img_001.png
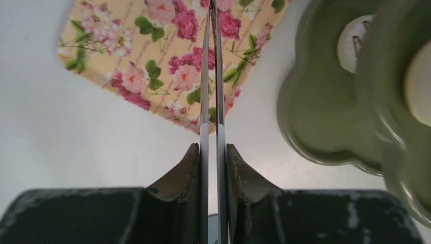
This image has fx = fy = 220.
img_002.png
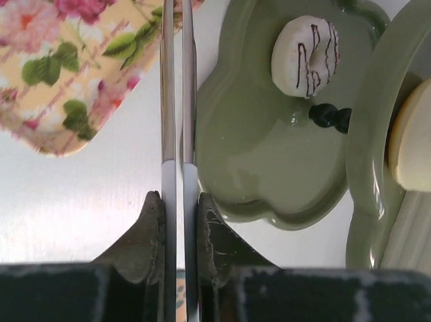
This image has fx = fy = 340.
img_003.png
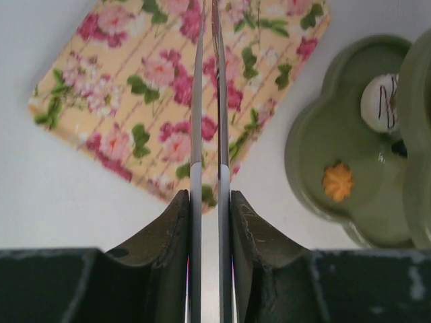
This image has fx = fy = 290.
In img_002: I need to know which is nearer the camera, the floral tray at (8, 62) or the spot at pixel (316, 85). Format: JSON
{"value": "floral tray at (8, 62)"}
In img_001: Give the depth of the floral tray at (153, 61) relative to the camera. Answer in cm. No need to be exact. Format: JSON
{"value_cm": 27}
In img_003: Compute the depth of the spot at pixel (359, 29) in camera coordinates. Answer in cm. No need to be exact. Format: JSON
{"value_cm": 36}
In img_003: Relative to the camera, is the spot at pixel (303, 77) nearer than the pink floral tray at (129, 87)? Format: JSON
{"value": false}
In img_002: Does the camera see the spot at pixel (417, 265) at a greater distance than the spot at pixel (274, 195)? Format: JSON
{"value": false}
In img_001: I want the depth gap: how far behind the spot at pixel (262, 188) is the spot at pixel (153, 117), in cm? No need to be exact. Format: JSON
{"value_cm": 21}
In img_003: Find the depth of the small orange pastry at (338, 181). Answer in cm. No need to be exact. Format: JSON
{"value_cm": 35}
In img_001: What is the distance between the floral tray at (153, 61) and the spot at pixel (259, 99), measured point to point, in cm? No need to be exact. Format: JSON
{"value_cm": 15}
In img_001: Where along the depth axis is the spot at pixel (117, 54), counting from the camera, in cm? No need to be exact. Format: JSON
{"value_cm": 27}
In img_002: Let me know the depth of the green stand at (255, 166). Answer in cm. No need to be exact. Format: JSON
{"value_cm": 34}
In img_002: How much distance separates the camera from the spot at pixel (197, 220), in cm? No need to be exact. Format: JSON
{"value_cm": 11}
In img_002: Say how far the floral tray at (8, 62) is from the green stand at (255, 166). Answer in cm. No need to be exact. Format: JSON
{"value_cm": 23}
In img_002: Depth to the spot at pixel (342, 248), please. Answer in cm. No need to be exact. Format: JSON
{"value_cm": 51}
